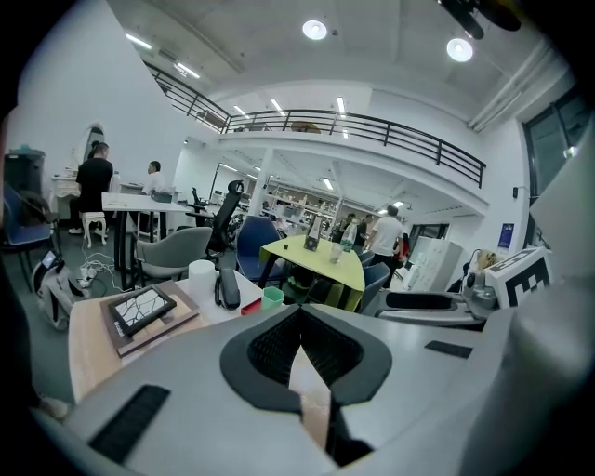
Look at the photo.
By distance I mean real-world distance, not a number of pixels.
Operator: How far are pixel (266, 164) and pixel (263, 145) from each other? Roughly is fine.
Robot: 0.6 metres
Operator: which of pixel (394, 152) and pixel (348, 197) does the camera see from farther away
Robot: pixel (348, 197)
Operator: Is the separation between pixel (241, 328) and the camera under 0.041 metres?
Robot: no
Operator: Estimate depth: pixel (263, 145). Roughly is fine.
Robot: 3.2 metres
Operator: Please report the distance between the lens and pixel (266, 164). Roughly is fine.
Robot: 3.3 metres
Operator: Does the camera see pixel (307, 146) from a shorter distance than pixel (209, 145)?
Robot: yes
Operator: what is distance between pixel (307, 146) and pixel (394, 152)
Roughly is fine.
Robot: 1.9 metres
